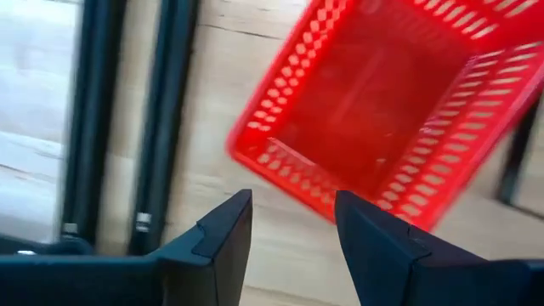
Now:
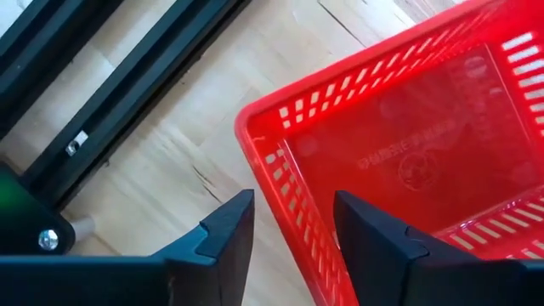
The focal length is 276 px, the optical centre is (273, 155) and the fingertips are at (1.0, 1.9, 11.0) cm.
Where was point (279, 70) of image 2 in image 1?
[239, 93]
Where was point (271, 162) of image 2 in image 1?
[266, 160]
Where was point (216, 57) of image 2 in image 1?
[194, 112]
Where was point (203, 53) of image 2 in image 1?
[184, 113]
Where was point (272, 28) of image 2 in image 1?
[217, 69]
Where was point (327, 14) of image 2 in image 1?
[246, 35]
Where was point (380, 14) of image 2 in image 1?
[282, 11]
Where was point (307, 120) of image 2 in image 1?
[281, 110]
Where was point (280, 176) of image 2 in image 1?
[278, 165]
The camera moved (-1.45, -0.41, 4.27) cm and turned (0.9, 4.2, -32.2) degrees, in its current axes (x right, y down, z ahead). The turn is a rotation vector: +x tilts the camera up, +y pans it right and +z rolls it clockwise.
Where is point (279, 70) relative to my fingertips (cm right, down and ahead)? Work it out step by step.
Same point in image 1: (239, 93)
Lens distortion: small
Corrected for the turn = (239, 93) rotated by (-0.9, -4.2, 32.2) degrees = (257, 83)
Shift in x = 257 − 279 = -22 px
Pixels from centre = 257 − 273 = -16 px
Depth = (focal length × move right − pixels from centre × move ahead) ÷ shift = (276 × (-1.45) − (-16) × 4.27) ÷ (-22) = (-400.2 − (-68.32)) ÷ (-22) = -331.88 ÷ (-22) = 15.1 cm
Right of the camera = (x − centre x) × depth ÷ focal length = (279 − 273) × 15.1 ÷ 276 = 0.3 cm
Down from the camera = (y − centre y) × depth ÷ focal length = (70 − 155) × 15.1 ÷ 276 = -4.7 cm
From the fingertips = (right, down, depth) − fingertips = (0.3, -4.7, 15.1) − (1.0, 1.9, 11.0) = (-0.7, -6.6, 4.1) cm
Would closing now pinch that exact spot? no
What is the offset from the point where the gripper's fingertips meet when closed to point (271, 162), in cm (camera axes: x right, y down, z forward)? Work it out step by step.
Same point in image 1: (266, 160)
Lens distortion: small
Corrected for the turn = (266, 160) rotated by (-0.9, -4.2, 32.2) degrees = (244, 154)
Shift in x = 244 − 271 = -27 px
Pixels from centre = 244 − 273 = -29 px
Depth = (focal length × move right − pixels from centre × move ahead) ÷ shift = (276 × (-1.45) − (-29) × 4.27) ÷ (-27) = (-400.2 − (-123.83)) ÷ (-27) = -276.37 ÷ (-27) = 10.2 cm
Right of the camera = (x − centre x) × depth ÷ focal length = (271 − 273) × 10.2 ÷ 276 = -0.1 cm
Down from the camera = (y − centre y) × depth ÷ focal length = (162 − 155) × 10.2 ÷ 276 = 0.3 cm
From the fingertips = (right, down, depth) − fingertips = (-0.1, 0.3, 10.2) − (1.0, 1.9, 11.0) = (-1.1, -1.6, -0.8) cm
Would closing now pinch that exact spot? maybe
